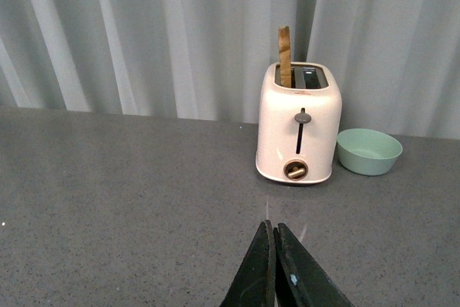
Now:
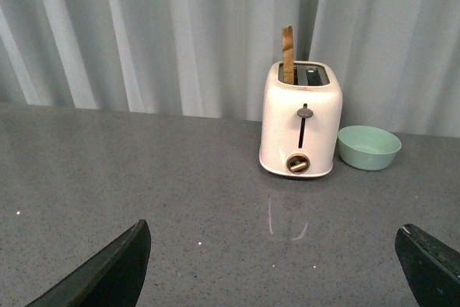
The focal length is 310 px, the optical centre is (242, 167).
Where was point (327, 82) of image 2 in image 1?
[326, 85]
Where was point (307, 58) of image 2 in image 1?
[304, 57]
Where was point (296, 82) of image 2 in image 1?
[293, 85]
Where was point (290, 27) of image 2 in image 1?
[287, 27]
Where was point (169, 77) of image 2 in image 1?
[163, 78]
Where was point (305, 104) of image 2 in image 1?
[303, 108]
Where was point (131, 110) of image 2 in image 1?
[124, 112]
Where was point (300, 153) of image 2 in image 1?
[298, 159]
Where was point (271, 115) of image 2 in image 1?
[267, 120]
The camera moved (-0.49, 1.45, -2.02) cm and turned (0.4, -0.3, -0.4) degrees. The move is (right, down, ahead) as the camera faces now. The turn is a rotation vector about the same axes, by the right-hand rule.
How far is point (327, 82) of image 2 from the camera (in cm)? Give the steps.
Match in image 1: (326, 85)
Lens distortion: small
With the camera's turn undone = (326, 85) rotated by (-0.4, 0.3, 0.4) degrees = (328, 88)
Disparity in y = 88 − 82 = 6 px, too small to triangulate
Estimated depth ≈ 54.1 cm
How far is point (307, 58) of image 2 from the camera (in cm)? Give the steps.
Match in image 1: (304, 57)
Lens distortion: small
With the camera's turn undone = (304, 57) rotated by (-0.4, 0.3, 0.4) degrees = (306, 60)
Disparity in y = 60 − 58 = 2 px, too small to triangulate
Estimated depth ≈ 70.1 cm
